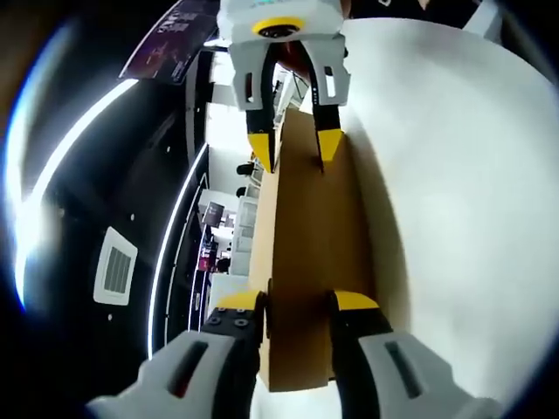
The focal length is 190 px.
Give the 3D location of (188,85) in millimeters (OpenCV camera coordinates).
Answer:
(-2550, -3166, 3173)

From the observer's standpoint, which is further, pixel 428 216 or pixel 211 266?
pixel 211 266

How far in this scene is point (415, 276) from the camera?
0.104 m

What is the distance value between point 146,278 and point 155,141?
9.509 ft

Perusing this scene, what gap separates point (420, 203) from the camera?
4.46 inches

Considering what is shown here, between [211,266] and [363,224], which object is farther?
[211,266]

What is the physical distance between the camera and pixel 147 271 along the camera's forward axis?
9.609 feet

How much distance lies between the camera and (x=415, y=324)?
0.088 m

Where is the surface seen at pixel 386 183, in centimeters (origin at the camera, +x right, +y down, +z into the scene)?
(9.0, -2.8, 15.5)

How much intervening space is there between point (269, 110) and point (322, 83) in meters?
0.052

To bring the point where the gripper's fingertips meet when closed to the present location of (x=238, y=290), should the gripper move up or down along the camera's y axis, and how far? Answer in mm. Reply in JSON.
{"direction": "down", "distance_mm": 432}

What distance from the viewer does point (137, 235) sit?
2647 millimetres

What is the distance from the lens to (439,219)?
9.4 cm

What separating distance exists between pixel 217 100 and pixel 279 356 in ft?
19.608

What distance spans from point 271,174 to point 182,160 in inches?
203.80

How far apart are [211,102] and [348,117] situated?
5.842 m

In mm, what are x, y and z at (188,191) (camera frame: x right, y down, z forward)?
(-3139, -656, 4937)

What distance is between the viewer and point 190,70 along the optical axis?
291.8 cm

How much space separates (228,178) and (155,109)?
3.893 metres

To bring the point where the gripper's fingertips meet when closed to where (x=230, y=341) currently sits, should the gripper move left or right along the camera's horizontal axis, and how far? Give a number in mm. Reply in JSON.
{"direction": "left", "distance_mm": 23}

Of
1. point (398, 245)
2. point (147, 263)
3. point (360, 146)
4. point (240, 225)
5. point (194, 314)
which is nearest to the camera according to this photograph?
point (398, 245)

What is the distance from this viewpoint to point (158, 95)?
2338 mm

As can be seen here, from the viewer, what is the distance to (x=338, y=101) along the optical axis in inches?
5.23

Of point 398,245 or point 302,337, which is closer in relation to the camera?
point 302,337

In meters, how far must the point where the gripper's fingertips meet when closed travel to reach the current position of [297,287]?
0.007

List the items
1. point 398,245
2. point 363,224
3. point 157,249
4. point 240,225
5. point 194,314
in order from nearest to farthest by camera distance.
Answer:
point 398,245 → point 363,224 → point 240,225 → point 157,249 → point 194,314

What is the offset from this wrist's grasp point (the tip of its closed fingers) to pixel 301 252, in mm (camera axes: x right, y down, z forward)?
(10, -21, 12)
